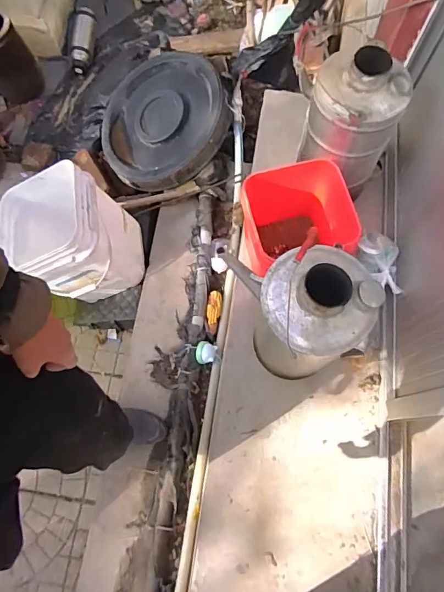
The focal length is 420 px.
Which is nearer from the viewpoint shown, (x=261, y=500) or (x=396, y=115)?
(x=396, y=115)

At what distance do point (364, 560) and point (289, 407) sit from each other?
377 mm

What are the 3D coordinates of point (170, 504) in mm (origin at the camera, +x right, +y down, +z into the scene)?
(-141, 567, 1149)

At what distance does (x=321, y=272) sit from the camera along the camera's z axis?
0.74 meters

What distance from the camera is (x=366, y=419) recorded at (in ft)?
3.53

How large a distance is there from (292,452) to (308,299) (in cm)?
50.1

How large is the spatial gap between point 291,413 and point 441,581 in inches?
19.12

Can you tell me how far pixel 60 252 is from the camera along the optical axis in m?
1.14

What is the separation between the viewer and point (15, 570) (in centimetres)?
127.7

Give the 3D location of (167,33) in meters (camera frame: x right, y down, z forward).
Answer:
(-0.238, -1.158, 1.859)

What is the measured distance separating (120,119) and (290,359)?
3.620 ft

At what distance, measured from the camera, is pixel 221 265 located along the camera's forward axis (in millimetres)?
1344

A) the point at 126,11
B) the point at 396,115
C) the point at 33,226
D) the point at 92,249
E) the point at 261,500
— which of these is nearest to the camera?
the point at 396,115

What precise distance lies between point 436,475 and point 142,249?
3.515ft

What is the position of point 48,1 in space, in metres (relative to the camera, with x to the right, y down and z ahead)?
(-0.720, -1.225, 1.754)

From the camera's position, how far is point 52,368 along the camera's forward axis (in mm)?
632

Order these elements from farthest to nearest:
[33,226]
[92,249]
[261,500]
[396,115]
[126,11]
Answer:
[126,11]
[33,226]
[92,249]
[261,500]
[396,115]

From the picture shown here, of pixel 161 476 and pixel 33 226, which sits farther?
pixel 33 226

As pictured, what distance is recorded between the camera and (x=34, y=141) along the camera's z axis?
174.4cm

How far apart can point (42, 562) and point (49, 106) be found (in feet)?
5.57

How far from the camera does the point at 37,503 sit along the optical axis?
1.32 meters

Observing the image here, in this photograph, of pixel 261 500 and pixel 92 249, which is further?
pixel 92 249

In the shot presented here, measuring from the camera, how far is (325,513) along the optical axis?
1010mm
